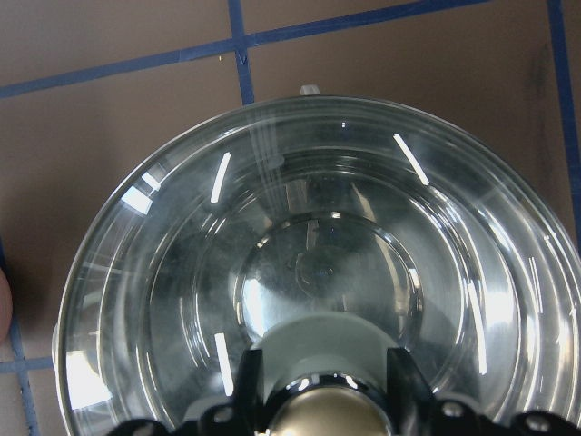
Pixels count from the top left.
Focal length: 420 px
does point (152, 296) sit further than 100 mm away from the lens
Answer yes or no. yes
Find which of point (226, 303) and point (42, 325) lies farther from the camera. Point (42, 325) is farther.
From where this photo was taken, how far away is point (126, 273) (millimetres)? 220 mm or so.
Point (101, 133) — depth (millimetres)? Maybe 351 mm.
